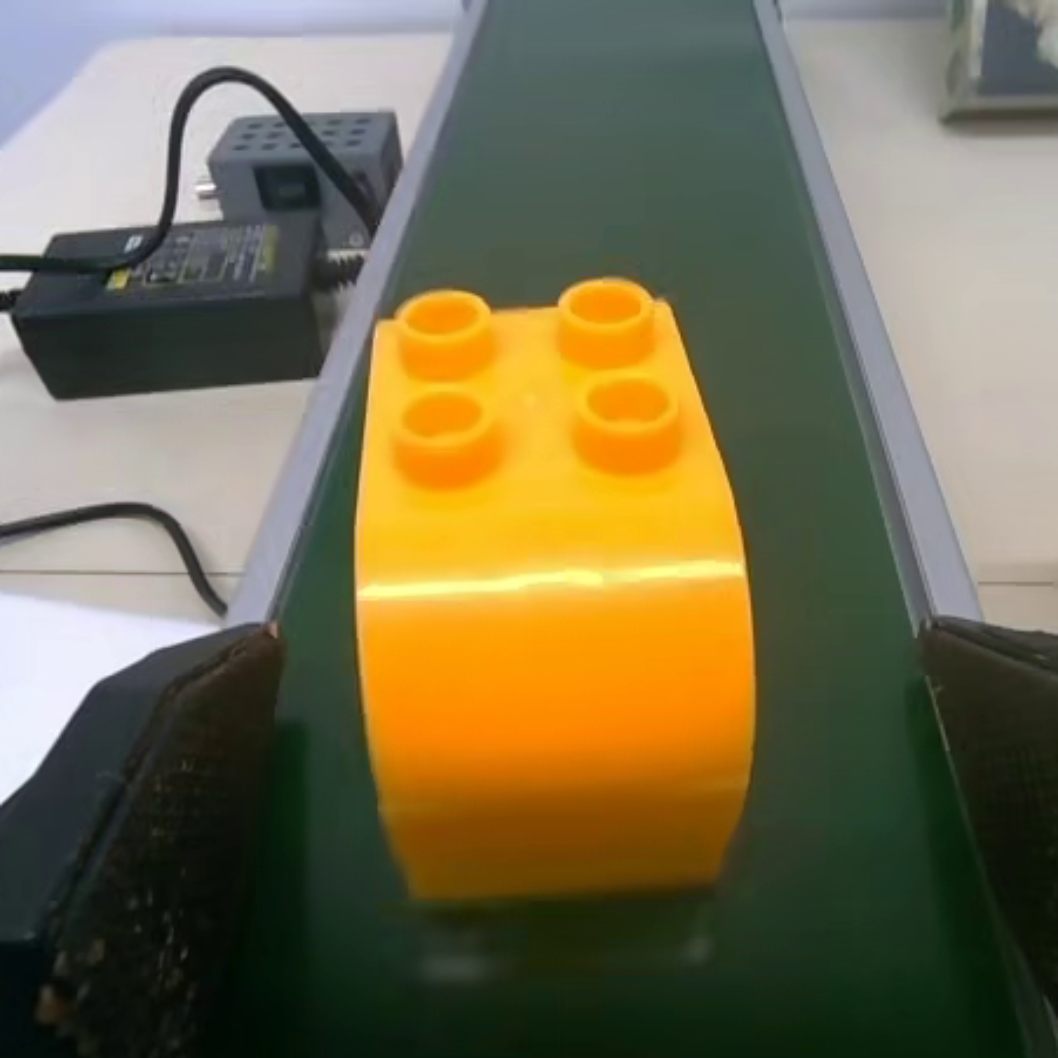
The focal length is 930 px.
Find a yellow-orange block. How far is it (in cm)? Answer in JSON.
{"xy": [557, 599], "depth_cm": 7.4}
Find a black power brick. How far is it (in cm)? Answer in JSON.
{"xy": [174, 308], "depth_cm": 25.9}
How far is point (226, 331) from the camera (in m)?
0.264
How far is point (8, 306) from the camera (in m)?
0.273
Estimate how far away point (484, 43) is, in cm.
27.0
